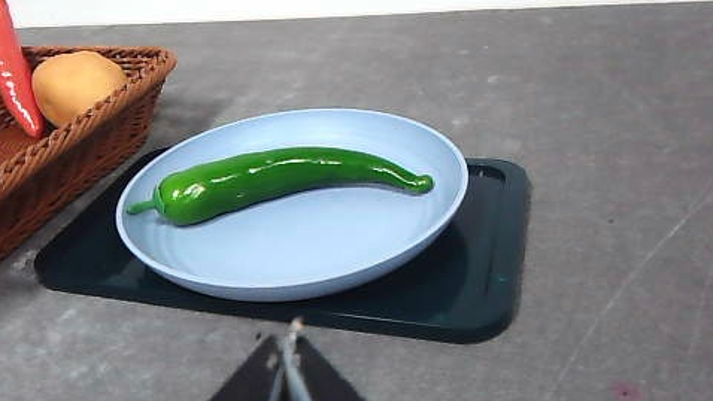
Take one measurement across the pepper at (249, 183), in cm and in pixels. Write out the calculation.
Real span ≈ 14.7 cm
Edge pixels: (152, 197), (397, 164)
Span in the image = √((397 − 152)² + (197 − 164)²) = 247 px
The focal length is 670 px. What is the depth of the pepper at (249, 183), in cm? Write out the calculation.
Distance = focal length × real span ÷ span in the image = 670 × 14.7 ÷ 247 = 39.9 cm
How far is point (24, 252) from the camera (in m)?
0.413
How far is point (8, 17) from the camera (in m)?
0.545
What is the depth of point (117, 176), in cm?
48.9
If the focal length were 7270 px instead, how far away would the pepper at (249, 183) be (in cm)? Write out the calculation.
Distance = focal length × real span ÷ span in the image = 7270 × 14.7 ÷ 247 = 432.7 cm
